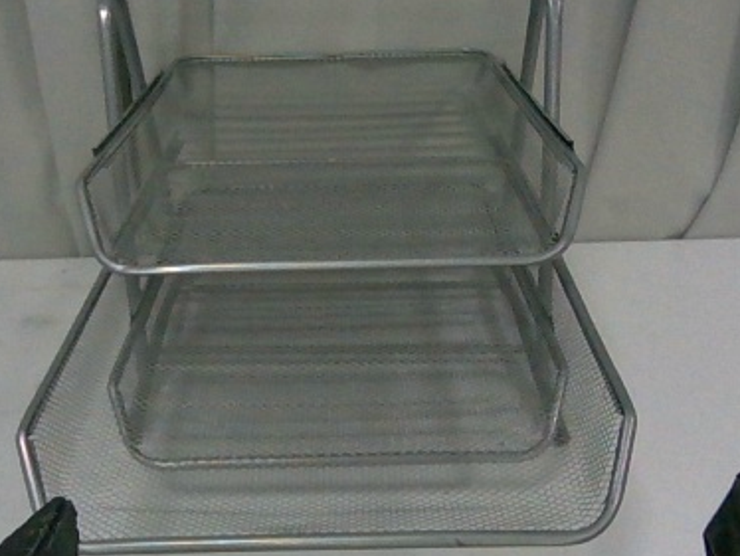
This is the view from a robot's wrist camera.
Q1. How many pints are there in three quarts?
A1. There are six pints in three quarts.

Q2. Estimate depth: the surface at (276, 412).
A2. ~54.5 centimeters

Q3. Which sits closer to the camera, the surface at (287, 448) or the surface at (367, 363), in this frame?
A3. the surface at (287, 448)

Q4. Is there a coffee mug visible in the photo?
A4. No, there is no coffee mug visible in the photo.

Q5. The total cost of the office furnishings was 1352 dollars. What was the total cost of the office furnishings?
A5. The total cost of the office furnishings was 1352 dollars.

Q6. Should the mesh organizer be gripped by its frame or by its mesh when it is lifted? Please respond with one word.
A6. Frame

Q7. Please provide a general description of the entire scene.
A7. A silver metal mesh organizer with stacked trays stands on a pale surface in front of a light-coloured curtain. The trays appear to be empty. Dark gripper tips are visible at the lower corners of the view.

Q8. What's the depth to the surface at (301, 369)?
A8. ~59.0 centimeters

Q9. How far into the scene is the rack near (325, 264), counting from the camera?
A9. ~38.6 centimeters

